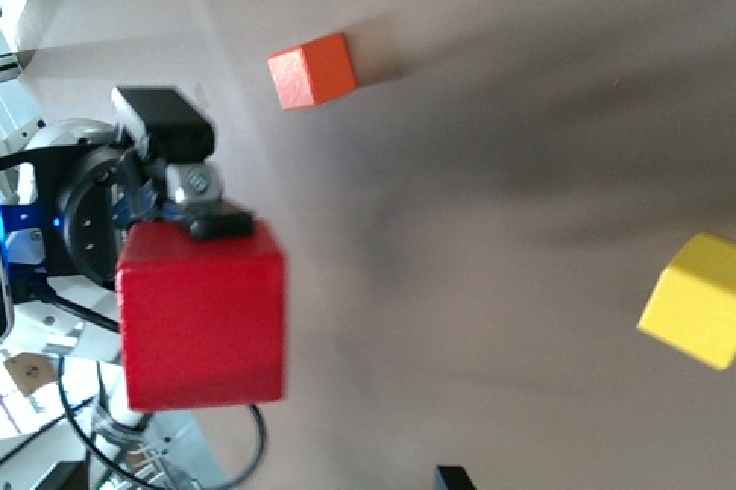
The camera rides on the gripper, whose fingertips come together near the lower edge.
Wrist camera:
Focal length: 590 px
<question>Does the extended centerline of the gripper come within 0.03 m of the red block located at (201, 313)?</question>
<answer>no</answer>
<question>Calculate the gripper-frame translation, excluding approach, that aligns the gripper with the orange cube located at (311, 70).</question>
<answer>0.02 m to the right / 0.18 m up</answer>
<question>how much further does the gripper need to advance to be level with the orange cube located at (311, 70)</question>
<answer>roughly 0.34 m</answer>
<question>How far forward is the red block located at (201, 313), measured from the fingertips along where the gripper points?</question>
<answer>roughly 0.06 m</answer>
